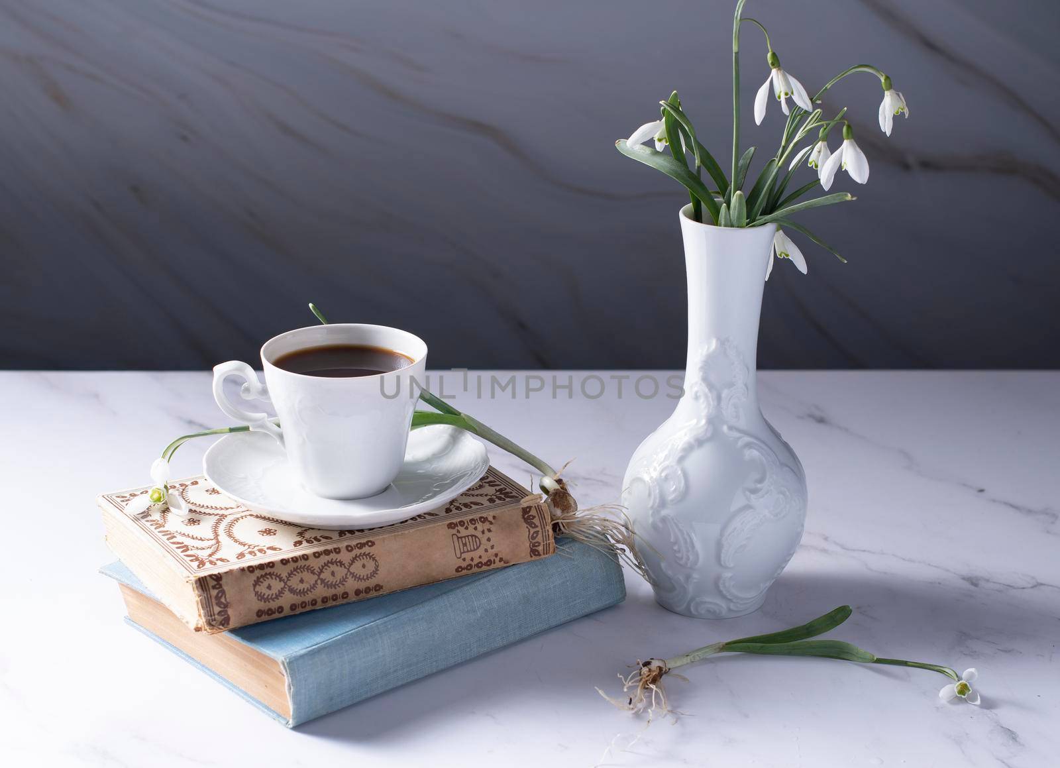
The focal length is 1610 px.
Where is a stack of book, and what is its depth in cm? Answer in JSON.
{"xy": [348, 590], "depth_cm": 68.6}
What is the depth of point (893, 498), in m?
0.878
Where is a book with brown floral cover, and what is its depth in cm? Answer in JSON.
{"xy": [313, 562], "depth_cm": 67.8}
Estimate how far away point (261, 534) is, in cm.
69.6
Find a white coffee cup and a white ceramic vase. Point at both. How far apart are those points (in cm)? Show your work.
White coffee cup: pixel (334, 409), depth ≈ 69.1 cm
White ceramic vase: pixel (718, 448), depth ≈ 71.6 cm
Gap in the image plane ≈ 16.8 cm
Depth gap = 71.6 - 69.1 = 2.5 cm
Total distance = sqrt(gap in the image plane^2 + depth gap^2) = sqrt(16.8^2 + 2.5^2) = 17.0 cm
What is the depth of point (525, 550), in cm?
72.0
